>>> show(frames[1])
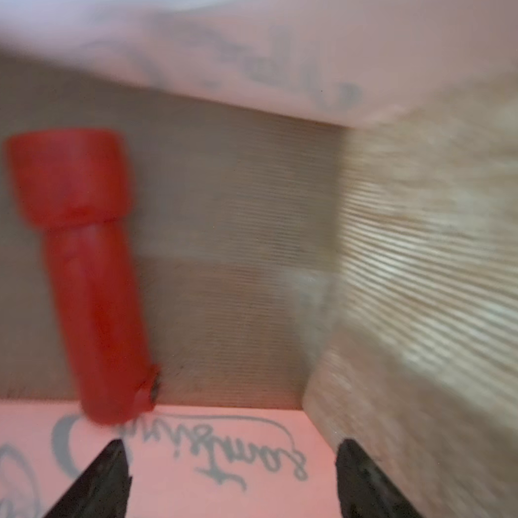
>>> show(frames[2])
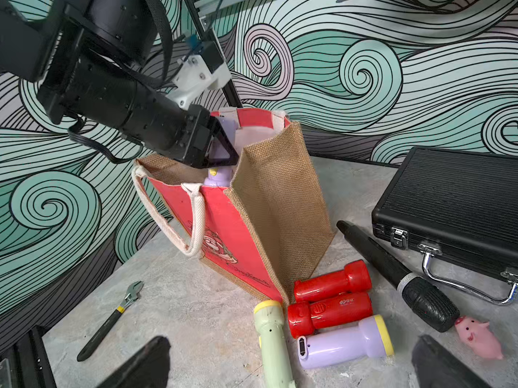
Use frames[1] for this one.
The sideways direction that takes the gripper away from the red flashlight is right.
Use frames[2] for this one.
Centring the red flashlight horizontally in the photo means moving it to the left.
